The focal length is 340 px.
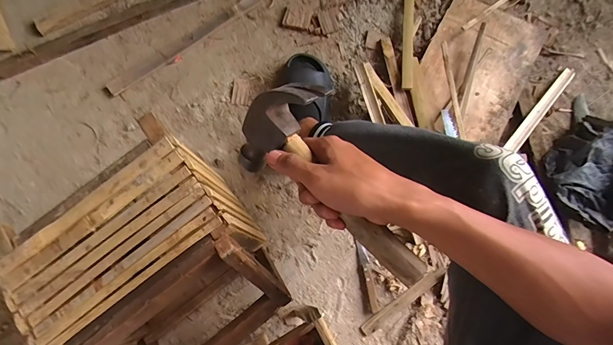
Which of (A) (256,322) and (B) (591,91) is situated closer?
(A) (256,322)

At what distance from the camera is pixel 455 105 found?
2.335ft

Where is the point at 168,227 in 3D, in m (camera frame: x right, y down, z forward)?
(-0.192, 0.078, 0.493)

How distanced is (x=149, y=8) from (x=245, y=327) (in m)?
0.73

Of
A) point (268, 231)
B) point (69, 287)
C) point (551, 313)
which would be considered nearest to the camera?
point (551, 313)

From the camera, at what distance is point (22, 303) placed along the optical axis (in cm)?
49.0

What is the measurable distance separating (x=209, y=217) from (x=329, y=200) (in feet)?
0.85

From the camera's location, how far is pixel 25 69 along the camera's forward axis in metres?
0.81

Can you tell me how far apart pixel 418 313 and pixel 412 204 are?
1.550 ft

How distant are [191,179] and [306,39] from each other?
0.46 meters

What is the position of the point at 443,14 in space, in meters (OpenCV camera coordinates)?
(0.326, -0.375, 0.802)

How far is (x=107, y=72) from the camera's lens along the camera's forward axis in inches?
31.59

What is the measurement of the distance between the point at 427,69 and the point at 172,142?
56.8 centimetres

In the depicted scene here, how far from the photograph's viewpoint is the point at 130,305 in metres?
0.47

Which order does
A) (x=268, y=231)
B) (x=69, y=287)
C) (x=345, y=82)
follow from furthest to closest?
(x=345, y=82)
(x=268, y=231)
(x=69, y=287)

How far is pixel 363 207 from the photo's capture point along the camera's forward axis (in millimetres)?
274

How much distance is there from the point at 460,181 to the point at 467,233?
0.324 feet

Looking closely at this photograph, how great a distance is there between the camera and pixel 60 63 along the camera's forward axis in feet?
2.68

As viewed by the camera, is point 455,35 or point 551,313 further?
point 455,35

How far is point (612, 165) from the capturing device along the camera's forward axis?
2.100ft

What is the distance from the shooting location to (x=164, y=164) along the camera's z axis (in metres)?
0.52

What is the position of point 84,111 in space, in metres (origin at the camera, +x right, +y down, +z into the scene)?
(-0.478, -0.130, 0.777)

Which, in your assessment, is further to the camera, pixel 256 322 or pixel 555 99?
pixel 555 99
